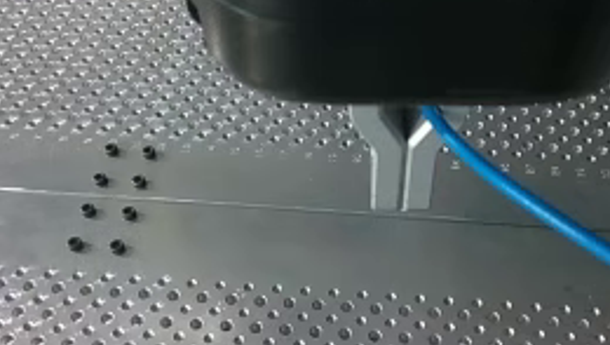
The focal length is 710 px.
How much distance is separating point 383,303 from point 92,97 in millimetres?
314

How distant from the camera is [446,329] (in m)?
0.48

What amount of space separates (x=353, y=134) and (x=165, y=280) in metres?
0.19

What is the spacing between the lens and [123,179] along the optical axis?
56.7 centimetres

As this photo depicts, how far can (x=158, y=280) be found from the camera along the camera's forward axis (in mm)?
509

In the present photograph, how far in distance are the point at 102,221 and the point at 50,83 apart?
0.17m

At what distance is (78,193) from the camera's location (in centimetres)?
56.0

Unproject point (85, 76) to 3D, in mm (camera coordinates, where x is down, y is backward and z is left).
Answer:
(-85, -644, 193)

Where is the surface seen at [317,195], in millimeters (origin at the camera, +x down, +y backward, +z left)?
(18, -552, -10)

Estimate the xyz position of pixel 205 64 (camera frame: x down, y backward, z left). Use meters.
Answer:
(-0.098, -0.651, 0.090)

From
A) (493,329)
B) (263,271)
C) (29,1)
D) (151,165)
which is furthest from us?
(29,1)

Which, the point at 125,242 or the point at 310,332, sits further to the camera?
the point at 125,242

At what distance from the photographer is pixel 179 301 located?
497 mm

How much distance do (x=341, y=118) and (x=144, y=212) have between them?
0.18 metres

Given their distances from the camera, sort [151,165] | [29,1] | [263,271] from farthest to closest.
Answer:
1. [29,1]
2. [151,165]
3. [263,271]

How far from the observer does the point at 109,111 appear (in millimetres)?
615

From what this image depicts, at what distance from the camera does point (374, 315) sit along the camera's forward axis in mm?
486

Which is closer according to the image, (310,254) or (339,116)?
(310,254)

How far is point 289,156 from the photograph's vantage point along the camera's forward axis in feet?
1.90

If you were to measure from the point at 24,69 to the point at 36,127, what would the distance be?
78mm

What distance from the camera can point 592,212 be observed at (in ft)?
1.75

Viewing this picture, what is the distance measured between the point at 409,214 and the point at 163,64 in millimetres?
269

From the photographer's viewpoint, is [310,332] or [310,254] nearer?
[310,332]
